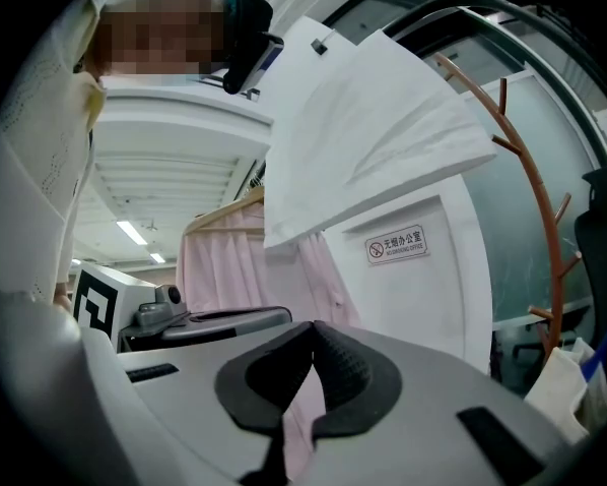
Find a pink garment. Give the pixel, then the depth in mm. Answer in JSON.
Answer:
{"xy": [240, 263], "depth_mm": 381}

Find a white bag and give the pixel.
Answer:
[562, 391]

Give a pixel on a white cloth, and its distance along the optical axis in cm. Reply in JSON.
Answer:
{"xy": [371, 137], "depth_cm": 15.5}

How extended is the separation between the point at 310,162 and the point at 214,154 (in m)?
1.85

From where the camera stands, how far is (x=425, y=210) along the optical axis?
43.0 cm

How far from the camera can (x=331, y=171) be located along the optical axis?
0.22 m

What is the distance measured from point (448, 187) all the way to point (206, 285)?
727 millimetres

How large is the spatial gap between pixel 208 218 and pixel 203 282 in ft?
0.53

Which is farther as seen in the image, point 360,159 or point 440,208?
point 440,208

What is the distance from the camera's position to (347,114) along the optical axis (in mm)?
184

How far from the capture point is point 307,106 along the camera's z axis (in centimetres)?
26.5

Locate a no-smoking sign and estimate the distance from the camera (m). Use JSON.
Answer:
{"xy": [398, 245], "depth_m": 0.530}

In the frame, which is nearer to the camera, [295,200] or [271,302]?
[295,200]

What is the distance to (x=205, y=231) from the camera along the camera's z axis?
356 mm

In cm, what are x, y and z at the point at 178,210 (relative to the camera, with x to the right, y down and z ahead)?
(-231.7, -59.2, 240.0)

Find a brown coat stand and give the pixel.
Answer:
(542,208)

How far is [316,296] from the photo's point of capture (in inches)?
18.78

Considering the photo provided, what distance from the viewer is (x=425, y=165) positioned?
11.3 cm

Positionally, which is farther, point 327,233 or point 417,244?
point 327,233

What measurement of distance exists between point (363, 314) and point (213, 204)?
2.93 metres

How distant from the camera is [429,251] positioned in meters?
0.44

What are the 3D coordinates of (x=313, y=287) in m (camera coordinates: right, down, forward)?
(0.030, 0.143, 0.484)
